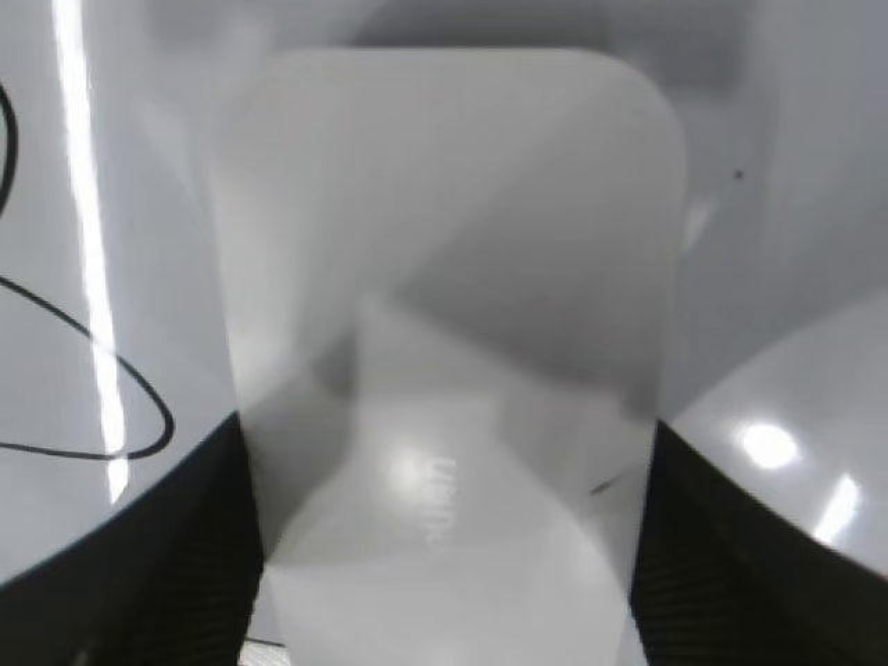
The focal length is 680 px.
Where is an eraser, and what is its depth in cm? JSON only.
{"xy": [446, 278], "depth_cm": 9.2}
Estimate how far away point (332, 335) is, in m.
0.097
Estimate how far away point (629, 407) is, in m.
0.097
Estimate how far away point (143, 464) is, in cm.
14.8
